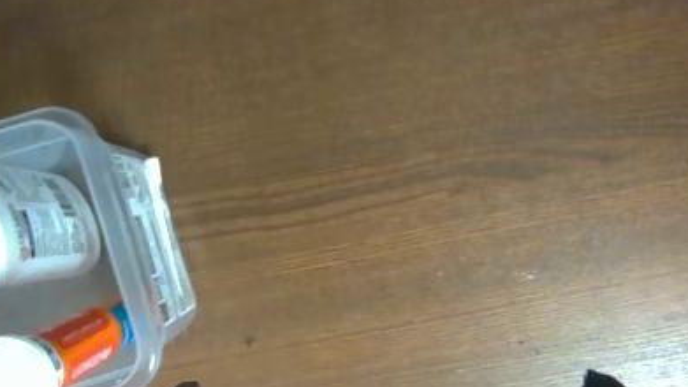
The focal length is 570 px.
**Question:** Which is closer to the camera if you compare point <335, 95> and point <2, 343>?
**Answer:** point <2, 343>

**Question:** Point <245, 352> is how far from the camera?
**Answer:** 0.352 meters

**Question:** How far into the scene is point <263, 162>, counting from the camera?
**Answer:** 0.352 meters

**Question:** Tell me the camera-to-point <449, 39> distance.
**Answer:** 0.345 meters

